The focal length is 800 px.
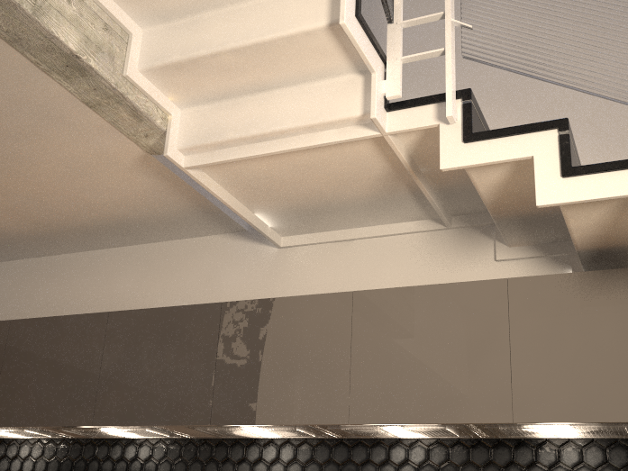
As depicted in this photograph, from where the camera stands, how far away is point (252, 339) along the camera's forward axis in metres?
3.28

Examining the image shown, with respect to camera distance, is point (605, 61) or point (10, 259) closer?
point (605, 61)

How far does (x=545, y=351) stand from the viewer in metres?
2.80

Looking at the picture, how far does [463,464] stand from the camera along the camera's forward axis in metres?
3.10

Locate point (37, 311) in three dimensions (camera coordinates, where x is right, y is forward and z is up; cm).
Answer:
(-152, 432, -42)

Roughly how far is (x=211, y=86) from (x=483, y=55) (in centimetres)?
98

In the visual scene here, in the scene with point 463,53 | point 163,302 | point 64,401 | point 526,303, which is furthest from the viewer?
point 163,302

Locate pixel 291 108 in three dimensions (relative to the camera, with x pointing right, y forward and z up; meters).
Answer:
(-0.08, 2.88, 0.46)

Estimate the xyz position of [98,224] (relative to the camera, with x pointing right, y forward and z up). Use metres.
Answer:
(-1.08, 3.96, 0.05)

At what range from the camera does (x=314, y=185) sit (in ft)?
10.8

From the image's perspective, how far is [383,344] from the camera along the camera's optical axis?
3047 millimetres

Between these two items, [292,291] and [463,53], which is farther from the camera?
[292,291]

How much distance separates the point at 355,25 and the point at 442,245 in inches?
49.1

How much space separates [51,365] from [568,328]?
230 cm

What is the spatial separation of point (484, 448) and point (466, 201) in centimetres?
100

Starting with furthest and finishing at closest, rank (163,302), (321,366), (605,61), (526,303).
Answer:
(163,302), (321,366), (526,303), (605,61)

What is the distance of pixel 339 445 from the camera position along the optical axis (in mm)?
3328

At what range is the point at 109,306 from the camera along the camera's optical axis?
4124 mm

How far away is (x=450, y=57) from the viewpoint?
8.77 feet

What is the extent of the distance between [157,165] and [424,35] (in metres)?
1.51

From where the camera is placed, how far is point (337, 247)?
371 cm

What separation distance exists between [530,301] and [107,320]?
189 centimetres

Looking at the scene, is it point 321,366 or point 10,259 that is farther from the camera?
point 10,259
